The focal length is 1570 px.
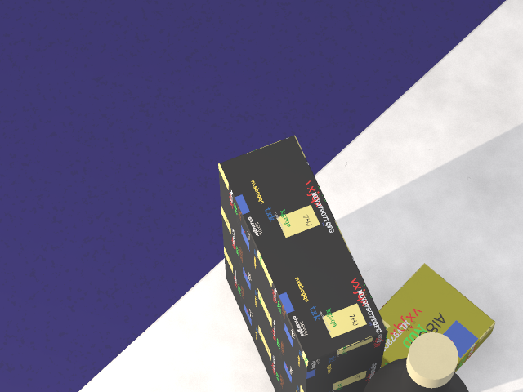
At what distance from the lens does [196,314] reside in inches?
50.33

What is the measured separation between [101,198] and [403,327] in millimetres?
876

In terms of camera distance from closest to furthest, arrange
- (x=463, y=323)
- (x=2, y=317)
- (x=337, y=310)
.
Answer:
1. (x=337, y=310)
2. (x=463, y=323)
3. (x=2, y=317)

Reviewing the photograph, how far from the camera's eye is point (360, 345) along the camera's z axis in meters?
1.046

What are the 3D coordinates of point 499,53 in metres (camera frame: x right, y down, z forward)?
(0.210, -0.125, 1.378)

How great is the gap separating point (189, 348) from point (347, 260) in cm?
24.9

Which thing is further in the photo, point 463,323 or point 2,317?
point 2,317

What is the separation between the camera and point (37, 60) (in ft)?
7.011

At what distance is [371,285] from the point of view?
1.288 meters

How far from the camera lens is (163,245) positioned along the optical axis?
202.3 cm

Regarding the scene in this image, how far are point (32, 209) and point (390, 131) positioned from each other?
812 mm

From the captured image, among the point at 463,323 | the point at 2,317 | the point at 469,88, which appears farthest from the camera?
the point at 2,317

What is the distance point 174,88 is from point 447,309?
93.9cm

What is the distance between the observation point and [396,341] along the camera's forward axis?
1238 millimetres

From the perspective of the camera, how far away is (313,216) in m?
1.075

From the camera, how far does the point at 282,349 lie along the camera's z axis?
3.691 ft

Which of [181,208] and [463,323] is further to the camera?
[181,208]

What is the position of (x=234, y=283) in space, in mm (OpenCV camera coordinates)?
(-22, 70, 1253)

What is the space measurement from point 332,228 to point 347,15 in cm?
112.9

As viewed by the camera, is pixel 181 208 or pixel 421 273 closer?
pixel 421 273

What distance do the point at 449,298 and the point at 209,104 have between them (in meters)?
0.907

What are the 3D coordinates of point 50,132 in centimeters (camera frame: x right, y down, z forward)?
(-28.2, -8.5, 209.1)

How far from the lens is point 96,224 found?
203.6 cm
